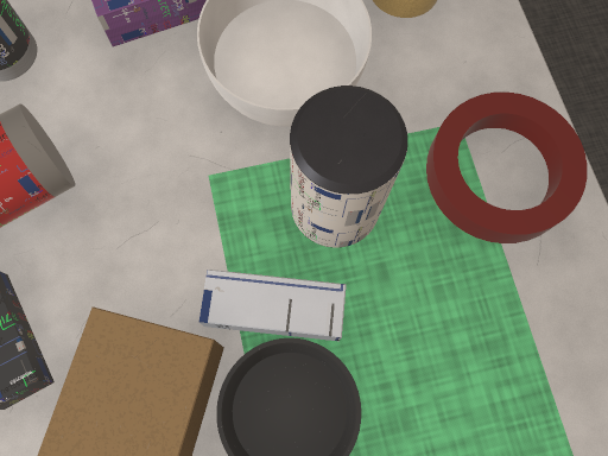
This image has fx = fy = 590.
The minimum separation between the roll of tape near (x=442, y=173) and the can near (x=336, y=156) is 1.6 inches.
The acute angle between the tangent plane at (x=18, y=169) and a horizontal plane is 39 deg.
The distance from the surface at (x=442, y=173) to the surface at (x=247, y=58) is 7.1 inches.
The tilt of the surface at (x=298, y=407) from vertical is 90 deg.
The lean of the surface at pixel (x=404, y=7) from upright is 5 deg.
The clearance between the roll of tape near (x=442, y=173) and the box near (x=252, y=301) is 3.8 inches.
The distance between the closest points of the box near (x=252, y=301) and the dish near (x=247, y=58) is 4.6 inches.
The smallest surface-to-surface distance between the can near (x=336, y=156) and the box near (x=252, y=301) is 1.2 inches.
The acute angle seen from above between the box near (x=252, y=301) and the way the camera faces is 87 deg.
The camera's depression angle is 73 deg.
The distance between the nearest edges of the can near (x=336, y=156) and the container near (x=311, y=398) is 2.8 inches.
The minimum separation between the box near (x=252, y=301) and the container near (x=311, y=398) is 0.2 inches.
